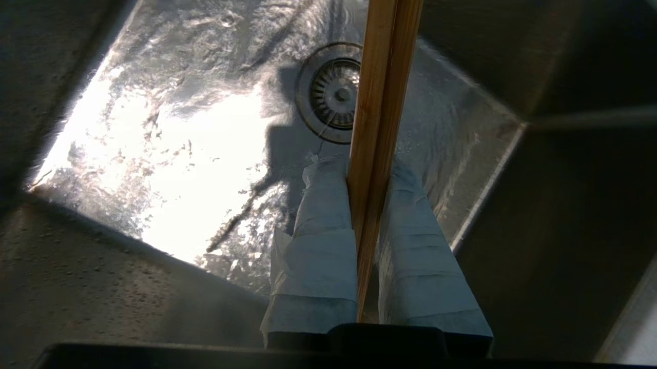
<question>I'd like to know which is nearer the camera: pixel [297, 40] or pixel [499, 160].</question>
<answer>Pixel [297, 40]</answer>
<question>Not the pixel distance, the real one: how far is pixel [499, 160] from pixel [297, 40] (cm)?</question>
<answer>30.3 cm</answer>
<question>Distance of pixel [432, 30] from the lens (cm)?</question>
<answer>38.5 cm</answer>
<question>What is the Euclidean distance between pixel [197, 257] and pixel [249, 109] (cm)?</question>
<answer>18.0 cm</answer>
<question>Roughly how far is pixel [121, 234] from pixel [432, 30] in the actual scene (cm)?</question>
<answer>42.1 cm</answer>
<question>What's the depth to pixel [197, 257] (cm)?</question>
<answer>38.2 cm</answer>
